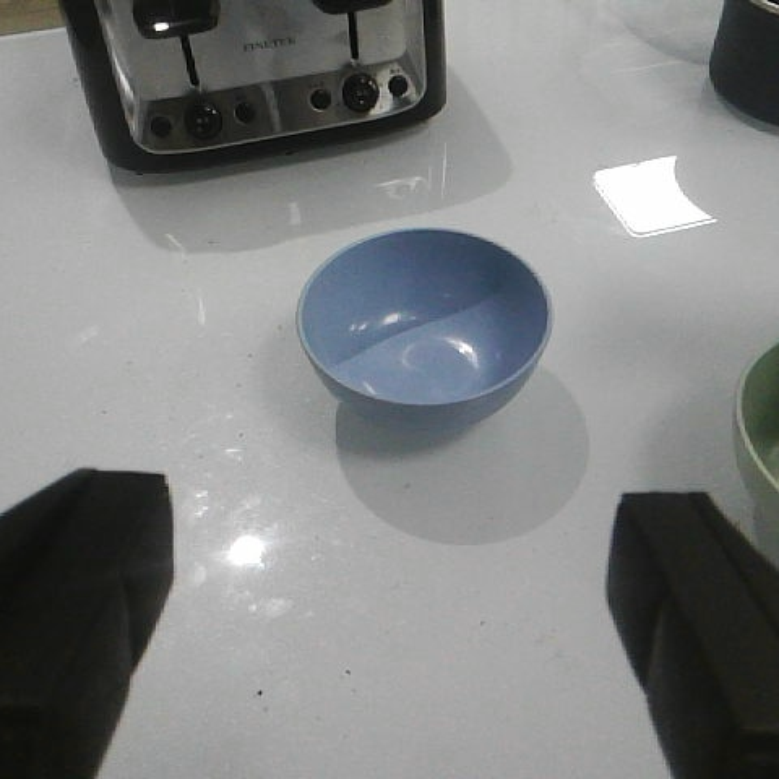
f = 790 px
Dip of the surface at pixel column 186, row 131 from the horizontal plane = 74 deg
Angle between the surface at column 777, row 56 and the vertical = 2 deg
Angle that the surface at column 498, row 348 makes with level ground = 50 deg
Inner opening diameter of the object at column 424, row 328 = 13.0 centimetres
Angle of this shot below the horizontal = 49 deg
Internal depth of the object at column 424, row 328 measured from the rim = 5.2 centimetres
